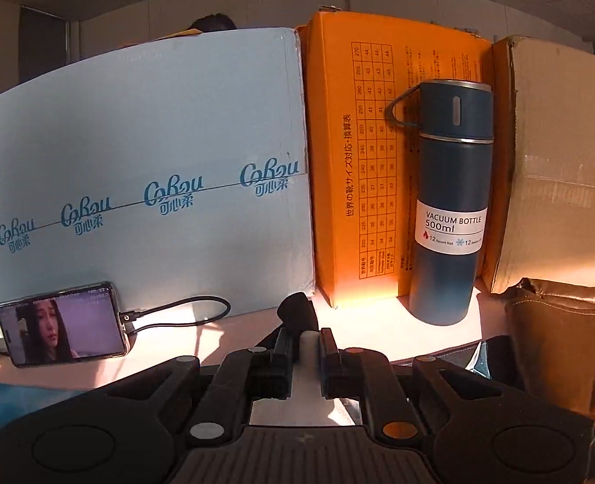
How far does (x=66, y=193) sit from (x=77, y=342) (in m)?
0.151

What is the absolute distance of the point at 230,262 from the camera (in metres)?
0.319

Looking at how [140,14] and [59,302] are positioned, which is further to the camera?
[140,14]

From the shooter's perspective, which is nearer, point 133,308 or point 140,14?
point 133,308

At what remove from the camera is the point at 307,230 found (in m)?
0.334

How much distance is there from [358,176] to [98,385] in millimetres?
318

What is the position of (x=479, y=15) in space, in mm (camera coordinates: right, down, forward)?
(2462, -3143, 3185)

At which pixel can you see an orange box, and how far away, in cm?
[357, 162], 29.2 cm

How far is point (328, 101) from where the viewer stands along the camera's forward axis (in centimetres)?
26.7

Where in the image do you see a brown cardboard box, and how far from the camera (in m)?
(577, 162), 0.236 m

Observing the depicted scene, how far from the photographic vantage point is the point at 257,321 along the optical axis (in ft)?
1.100

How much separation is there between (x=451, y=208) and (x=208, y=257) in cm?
22.7

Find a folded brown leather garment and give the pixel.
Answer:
(586,343)

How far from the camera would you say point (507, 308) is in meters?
0.283

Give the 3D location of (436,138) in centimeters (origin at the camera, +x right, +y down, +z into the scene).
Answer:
(11.1, -8.4, 24.0)

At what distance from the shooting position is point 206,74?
25.3cm

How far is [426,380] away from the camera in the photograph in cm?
6.9

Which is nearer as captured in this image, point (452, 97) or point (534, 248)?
point (452, 97)

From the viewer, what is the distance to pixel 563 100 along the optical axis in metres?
0.221

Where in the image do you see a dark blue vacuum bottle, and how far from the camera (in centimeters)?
[446, 205], 25.6 centimeters

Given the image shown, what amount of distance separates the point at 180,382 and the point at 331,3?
431.9 cm
